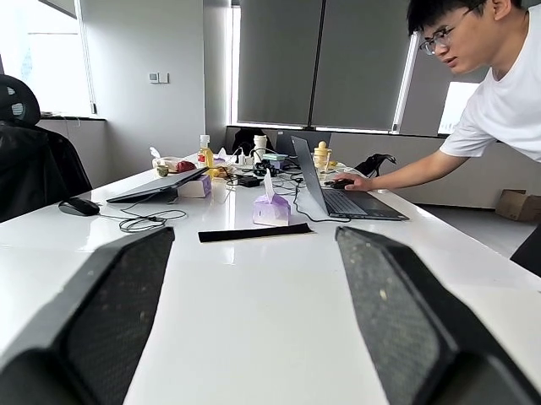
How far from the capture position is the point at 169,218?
67.4cm

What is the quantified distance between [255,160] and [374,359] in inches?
56.18

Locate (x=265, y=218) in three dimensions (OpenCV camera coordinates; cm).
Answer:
(0.7, 0.1, 67.1)

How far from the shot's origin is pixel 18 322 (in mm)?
319

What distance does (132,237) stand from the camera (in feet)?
0.275

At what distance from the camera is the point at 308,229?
65.7 centimetres

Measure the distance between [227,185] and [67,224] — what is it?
22.42 inches

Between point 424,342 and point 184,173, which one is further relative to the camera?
point 184,173

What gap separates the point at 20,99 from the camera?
71.7cm

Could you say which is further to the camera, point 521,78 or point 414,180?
point 414,180

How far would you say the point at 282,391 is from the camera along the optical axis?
25.9 centimetres

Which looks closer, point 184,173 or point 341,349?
point 341,349

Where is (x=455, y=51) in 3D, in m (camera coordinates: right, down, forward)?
(0.460, -0.396, 0.607)

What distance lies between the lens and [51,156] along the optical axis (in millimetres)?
722

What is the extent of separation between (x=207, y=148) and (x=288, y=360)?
94.5cm

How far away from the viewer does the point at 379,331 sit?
71 mm

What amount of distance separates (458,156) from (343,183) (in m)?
0.390
